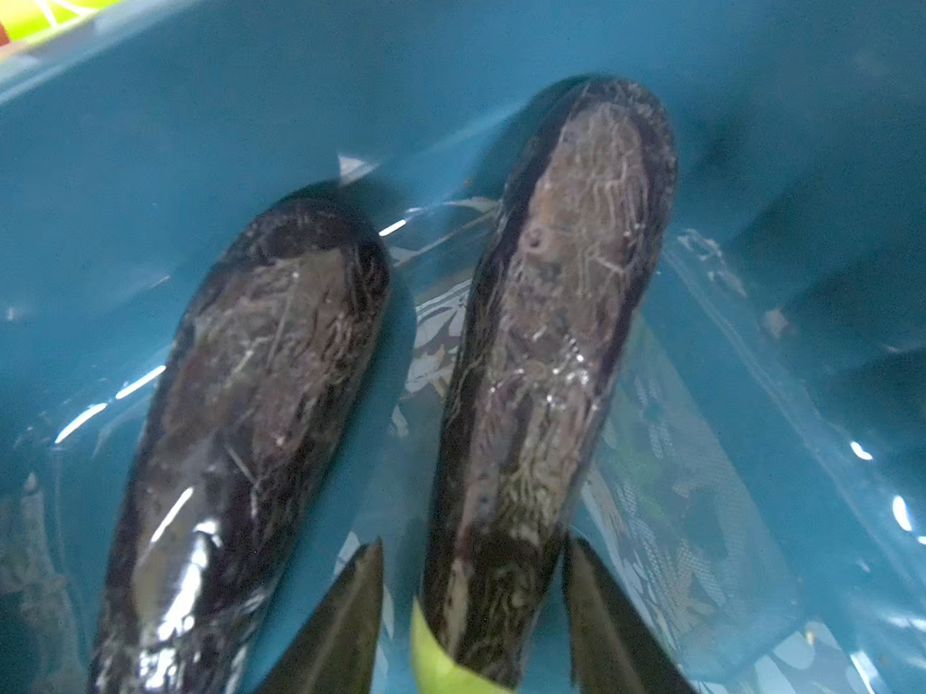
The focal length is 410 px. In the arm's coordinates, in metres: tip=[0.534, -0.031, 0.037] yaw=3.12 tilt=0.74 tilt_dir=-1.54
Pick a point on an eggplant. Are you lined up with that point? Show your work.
Eggplant: pixel (558, 349)
Going straight down, the gripper lands at: (472, 567)
Gap right in the image ~ 0.018 m
Gap up in the image ~ 0.043 m
Image right, in the arm's axes = (cos(yaw), sin(yaw)) = (cos(3.12), sin(3.12)) = (-1.000, 0.022)
Image up, in the arm's axes = (-sin(yaw), cos(yaw)) = (-0.022, -1.000)
Move = gap right * image right + gap up * image up = 0.018 * (-1.000, 0.022) + 0.043 * (-0.022, -1.000) = (-0.019, -0.043) m
New position = tip + move = (0.534, -0.031) + (-0.019, -0.043) = (0.515, -0.074) m
Distance to move = sqrt((-0.019)**2 + (-0.043)**2) = 0.047 m
Lined up (within 0.02 m)? 0.047 >= 0.02, so no
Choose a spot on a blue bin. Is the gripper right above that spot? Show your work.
Blue bin: pixel (837, 158)
Going straight down, the gripper lands at: (472, 567)
Gap right in the image ~ 0.075 m
Gap up in the image ~ 0.080 m
Image right, in the arm's axes = (cos(yaw), sin(yaw)) = (cos(3.12), sin(3.12)) = (-1.000, 0.022)
Image up, in the arm's axes = (-sin(yaw), cos(yaw)) = (-0.022, -1.000)
Move = gap right * image right + gap up * image up = 0.075 * (-1.000, 0.022) + 0.080 * (-0.022, -1.000) = (-0.077, -0.078) m
New position = tip + move = (0.534, -0.031) + (-0.077, -0.078) = (0.457, -0.109) m
Distance to move = sqrt((-0.077)**2 + (-0.078)**2) = 0.110 m
Lined up (within 0.02 m)? 0.110 >= 0.02, so no
